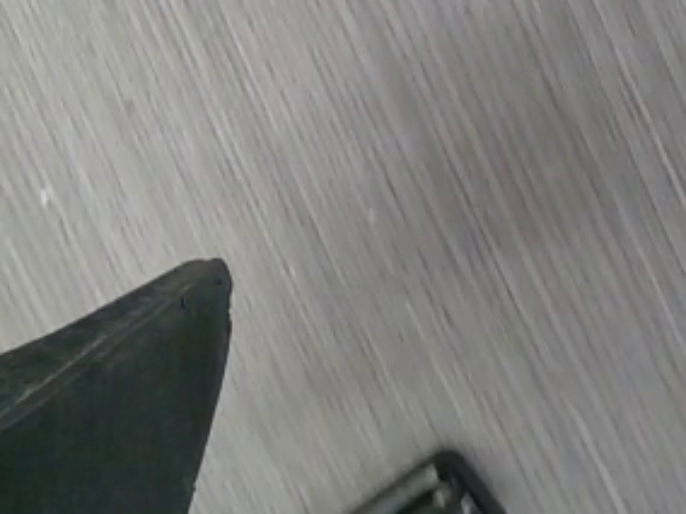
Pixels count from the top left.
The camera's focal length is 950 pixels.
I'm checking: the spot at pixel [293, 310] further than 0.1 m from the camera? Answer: yes
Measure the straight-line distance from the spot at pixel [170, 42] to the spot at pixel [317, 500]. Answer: approx. 0.130 m
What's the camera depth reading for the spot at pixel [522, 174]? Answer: approx. 0.254 m
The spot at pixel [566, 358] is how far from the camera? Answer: approx. 0.259 m
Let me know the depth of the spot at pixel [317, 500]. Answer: approx. 0.269 m
